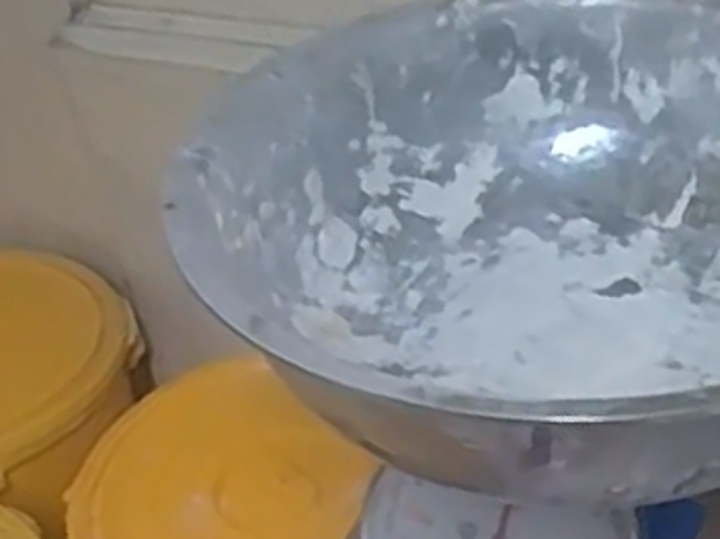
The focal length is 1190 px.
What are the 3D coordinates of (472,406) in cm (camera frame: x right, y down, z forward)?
(4.8, 5.8, 50.1)

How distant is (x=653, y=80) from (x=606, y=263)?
13.9 centimetres

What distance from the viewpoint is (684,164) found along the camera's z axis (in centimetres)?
83.6

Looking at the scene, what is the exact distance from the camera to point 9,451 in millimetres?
1352

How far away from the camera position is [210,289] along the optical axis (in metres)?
0.609

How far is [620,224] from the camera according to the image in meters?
0.832

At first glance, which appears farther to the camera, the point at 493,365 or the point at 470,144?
the point at 470,144

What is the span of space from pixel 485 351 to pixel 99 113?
2.558 ft

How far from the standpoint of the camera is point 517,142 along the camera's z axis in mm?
865

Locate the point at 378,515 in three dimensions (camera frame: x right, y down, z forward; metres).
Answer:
(0.013, 0.175, 0.840)

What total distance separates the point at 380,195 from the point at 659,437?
359 mm

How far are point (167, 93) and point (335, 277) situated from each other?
0.671 m

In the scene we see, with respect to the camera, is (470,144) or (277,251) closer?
(277,251)

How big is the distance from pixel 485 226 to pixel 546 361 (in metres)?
0.147

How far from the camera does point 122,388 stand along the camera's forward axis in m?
1.447

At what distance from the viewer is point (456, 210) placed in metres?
0.851

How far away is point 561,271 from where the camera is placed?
79.1 cm

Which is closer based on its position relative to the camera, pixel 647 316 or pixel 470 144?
pixel 647 316

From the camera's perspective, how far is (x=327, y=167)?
810 millimetres

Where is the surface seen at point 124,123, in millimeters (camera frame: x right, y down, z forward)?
(-264, -161, 1414)

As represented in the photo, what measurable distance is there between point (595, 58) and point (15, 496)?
2.809 feet
